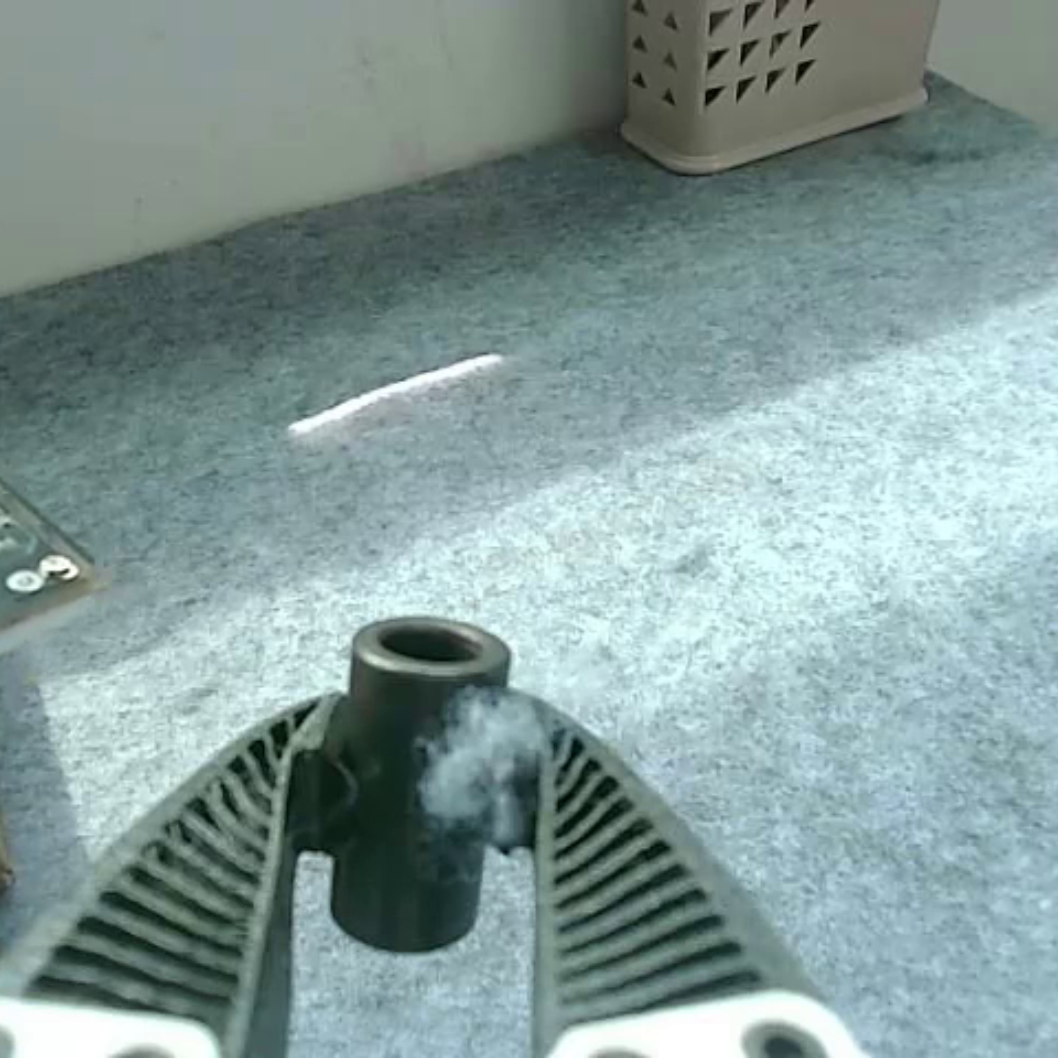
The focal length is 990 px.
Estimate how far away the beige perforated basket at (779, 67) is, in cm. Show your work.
Physical span ~ 14.1 cm
Edge pixels: (627, 87), (922, 87)
Span in the image = 922 - 627 = 295 px
Depth = focal length * physical span / span in the image = 990 * 14.1 / 295 = 47.3 cm
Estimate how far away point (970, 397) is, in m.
0.330
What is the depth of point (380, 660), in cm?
10.9
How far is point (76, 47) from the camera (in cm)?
38.4
